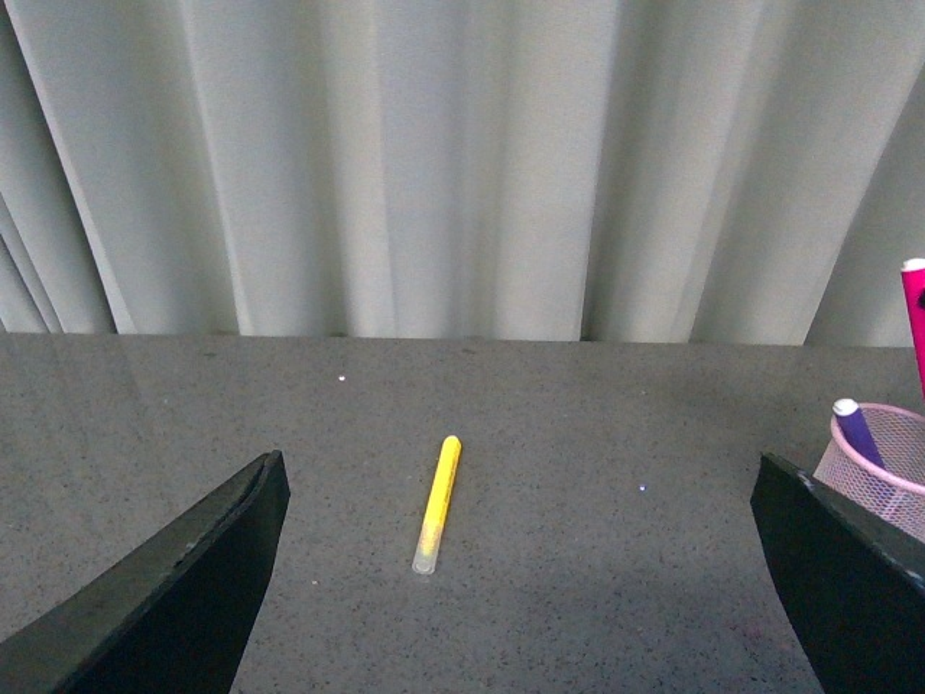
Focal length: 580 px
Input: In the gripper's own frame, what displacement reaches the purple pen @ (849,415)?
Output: 25.6 cm to the right; 16.2 cm down; 24.0 cm forward
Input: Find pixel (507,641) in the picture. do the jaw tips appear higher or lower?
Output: Higher
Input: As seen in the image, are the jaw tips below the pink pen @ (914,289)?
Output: Yes
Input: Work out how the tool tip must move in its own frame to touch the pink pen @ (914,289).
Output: 24.0 cm to the right; 5.7 cm down; 21.2 cm forward
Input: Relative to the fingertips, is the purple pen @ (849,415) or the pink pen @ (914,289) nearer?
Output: The pink pen
